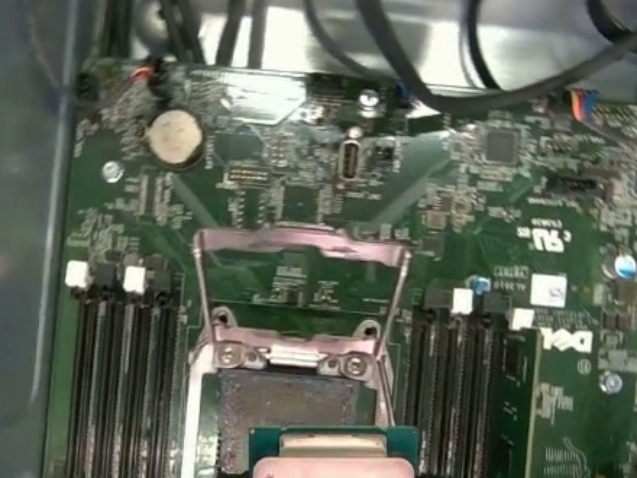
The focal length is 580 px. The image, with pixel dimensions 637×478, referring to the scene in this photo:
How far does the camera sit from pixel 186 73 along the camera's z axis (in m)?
0.224

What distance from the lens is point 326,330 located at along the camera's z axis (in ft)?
0.709

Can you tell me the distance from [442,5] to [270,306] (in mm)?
142

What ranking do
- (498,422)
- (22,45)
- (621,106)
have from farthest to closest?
(621,106) > (498,422) > (22,45)

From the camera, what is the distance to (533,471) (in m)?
0.214

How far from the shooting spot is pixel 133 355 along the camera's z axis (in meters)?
0.210

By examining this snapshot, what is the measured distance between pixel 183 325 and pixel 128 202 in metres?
0.052

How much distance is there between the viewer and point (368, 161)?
0.222 meters

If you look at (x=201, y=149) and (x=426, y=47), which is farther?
(x=426, y=47)

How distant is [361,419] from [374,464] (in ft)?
0.212

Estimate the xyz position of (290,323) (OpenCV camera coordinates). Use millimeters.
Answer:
(-11, 32, 217)

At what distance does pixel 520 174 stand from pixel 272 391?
0.125m

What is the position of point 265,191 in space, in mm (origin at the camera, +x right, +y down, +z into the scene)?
(-20, -18, 221)

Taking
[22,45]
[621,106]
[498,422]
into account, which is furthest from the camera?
[621,106]

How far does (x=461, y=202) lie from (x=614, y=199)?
5.9 cm

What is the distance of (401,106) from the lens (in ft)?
0.737

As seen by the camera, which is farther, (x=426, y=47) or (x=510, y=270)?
(x=426, y=47)

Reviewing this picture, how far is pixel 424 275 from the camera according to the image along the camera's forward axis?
0.721 ft

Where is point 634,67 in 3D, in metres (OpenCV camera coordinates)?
(0.129, -0.070, 0.242)

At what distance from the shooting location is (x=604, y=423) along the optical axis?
0.710 feet

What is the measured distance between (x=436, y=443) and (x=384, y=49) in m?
0.140

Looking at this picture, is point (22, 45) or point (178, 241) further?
point (178, 241)

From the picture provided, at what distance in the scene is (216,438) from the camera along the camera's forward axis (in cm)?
21.0
